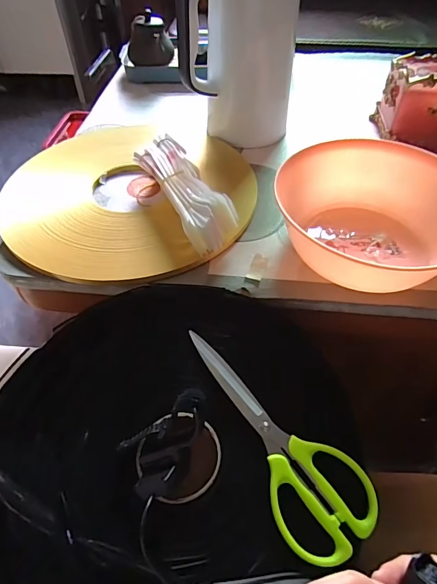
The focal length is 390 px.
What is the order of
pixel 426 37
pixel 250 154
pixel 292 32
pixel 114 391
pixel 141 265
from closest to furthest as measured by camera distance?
pixel 114 391 < pixel 141 265 < pixel 292 32 < pixel 250 154 < pixel 426 37

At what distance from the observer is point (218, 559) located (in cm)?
34.4

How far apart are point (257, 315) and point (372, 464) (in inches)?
17.54

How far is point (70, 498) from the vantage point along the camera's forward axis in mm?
359

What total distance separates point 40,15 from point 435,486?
2294mm

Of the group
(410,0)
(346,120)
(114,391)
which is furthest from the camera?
(410,0)

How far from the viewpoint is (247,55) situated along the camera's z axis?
603 mm

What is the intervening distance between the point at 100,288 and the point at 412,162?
1.441 feet

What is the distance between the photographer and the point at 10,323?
1132 mm

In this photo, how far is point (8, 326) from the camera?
1125mm

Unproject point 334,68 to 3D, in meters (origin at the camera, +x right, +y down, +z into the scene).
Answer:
(0.269, -0.517, 0.894)

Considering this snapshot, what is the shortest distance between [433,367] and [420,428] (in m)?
0.15

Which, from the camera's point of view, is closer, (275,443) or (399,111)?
(275,443)

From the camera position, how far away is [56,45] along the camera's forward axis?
1855 mm

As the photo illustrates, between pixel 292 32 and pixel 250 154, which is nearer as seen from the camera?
pixel 292 32

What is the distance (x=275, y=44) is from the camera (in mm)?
598

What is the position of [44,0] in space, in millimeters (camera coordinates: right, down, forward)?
(-789, -1319, 1746)

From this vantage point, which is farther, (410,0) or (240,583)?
(410,0)

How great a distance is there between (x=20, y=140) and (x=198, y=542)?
6.542 feet

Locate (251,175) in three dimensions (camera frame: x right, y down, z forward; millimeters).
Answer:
(52, -185, 611)

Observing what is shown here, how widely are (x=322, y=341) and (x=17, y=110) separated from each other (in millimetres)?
2255

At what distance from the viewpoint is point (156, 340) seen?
1.391 feet

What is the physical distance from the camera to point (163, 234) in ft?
1.70
